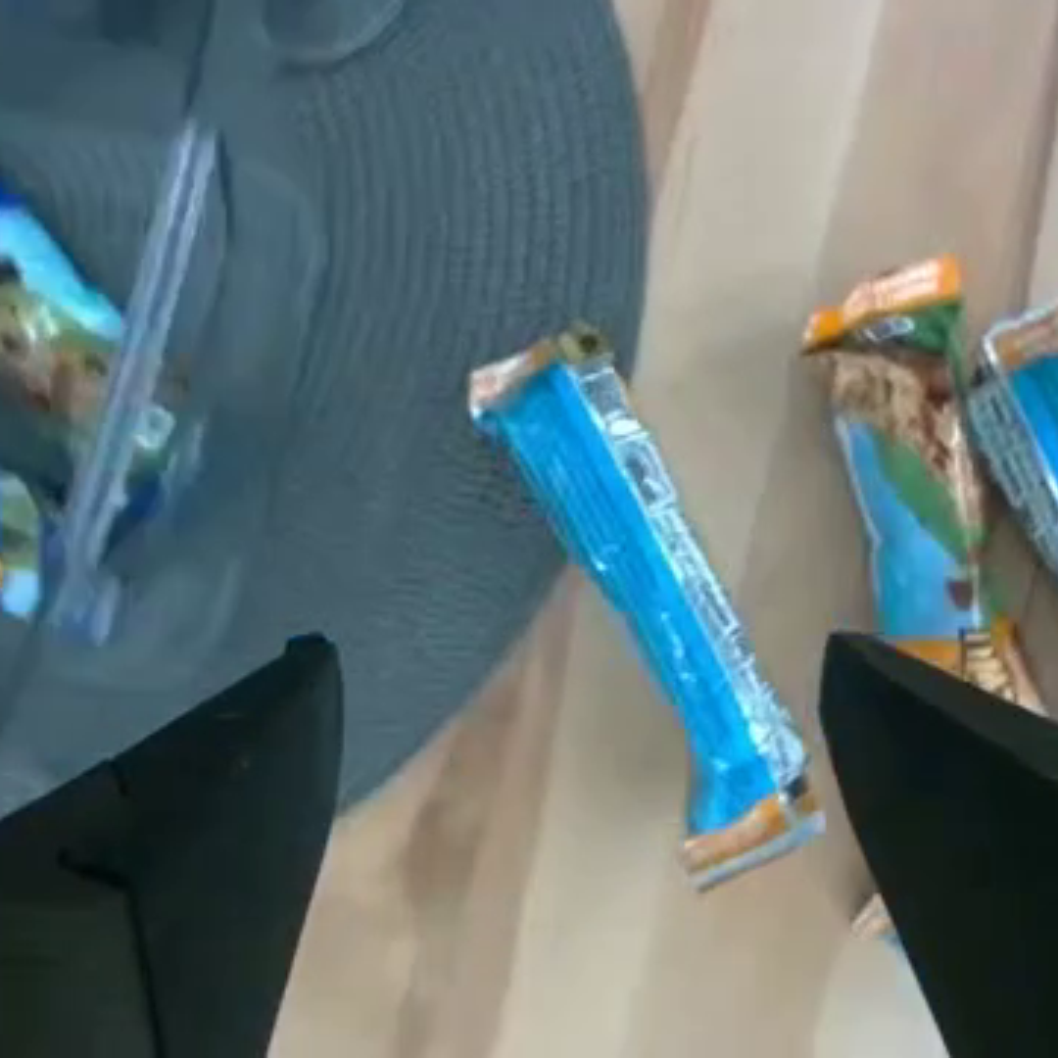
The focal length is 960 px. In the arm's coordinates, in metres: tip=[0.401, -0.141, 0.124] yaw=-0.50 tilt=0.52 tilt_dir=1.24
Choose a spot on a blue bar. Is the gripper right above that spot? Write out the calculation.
Blue bar: pixel (645, 598)
Where the gripper would land: (607, 675)
Error right in the picture ≈ 0.009 m
Error up in the picture ≈ 0.017 m
Picture right, in the arm's axes = (cos(yaw), sin(yaw)) = (cos(-0.50), sin(-0.50)) = (0.878, -0.479)
Picture up, in the arm's axes = (-sin(yaw), cos(yaw)) = (0.479, 0.878)
Move = error right * picture right + error up * picture up = 0.009 * (0.878, -0.479) + 0.017 * (0.479, 0.878) = (0.016, 0.011) m
New position = tip + move = (0.401, -0.141) + (0.016, 0.011) = (0.417, -0.130) m
Length of the move = sqrt(0.016^2 + 0.011^2) = 0.019 m
Lined up (within 0.02 m)? 0.019 < 0.02, so yes
